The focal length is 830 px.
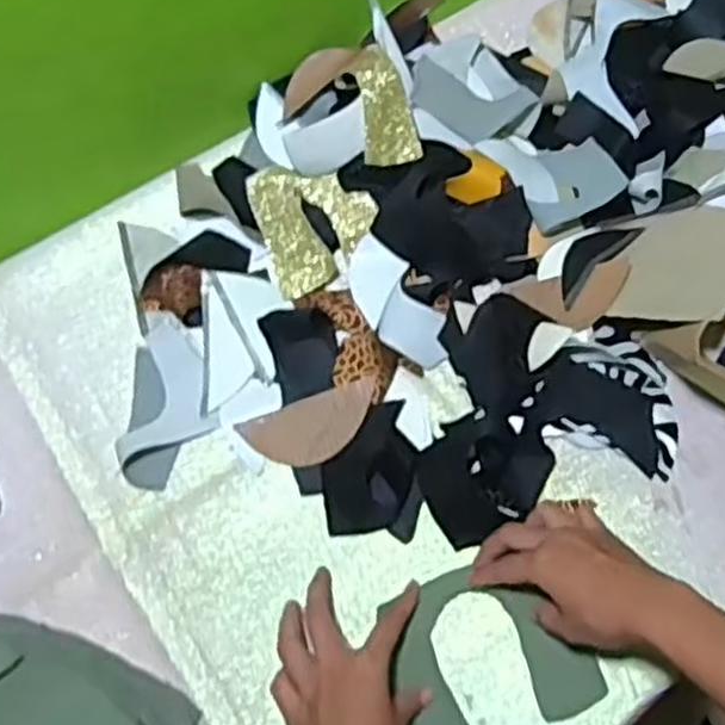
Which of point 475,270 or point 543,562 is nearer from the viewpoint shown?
point 543,562

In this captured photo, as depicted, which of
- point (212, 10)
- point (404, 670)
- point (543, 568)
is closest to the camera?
point (543, 568)

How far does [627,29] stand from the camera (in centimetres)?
75.7

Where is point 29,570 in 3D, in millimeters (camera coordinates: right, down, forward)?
(-231, 140, 721)

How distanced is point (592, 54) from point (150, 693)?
651mm

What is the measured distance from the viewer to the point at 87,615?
0.704m

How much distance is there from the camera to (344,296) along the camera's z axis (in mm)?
752

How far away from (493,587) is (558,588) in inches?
3.55

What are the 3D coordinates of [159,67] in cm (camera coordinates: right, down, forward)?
(-16.8, -25.4, 72.8)

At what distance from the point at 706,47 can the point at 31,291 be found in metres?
0.647

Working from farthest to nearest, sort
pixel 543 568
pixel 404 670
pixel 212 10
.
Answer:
pixel 212 10, pixel 404 670, pixel 543 568

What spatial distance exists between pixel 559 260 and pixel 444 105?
0.190 metres

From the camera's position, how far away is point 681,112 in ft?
2.268

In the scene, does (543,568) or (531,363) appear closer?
(543,568)

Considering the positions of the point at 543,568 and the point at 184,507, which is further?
the point at 184,507

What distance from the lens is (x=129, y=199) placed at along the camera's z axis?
31.98 inches

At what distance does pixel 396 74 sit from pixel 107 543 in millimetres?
447

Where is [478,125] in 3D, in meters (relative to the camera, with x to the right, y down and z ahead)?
(0.108, -0.222, 0.754)

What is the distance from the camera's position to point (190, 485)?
720 millimetres

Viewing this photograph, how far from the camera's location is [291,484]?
70.8 cm

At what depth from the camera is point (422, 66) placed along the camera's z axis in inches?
30.85

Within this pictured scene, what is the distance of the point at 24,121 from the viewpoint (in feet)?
2.285

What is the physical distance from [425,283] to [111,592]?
32.5cm
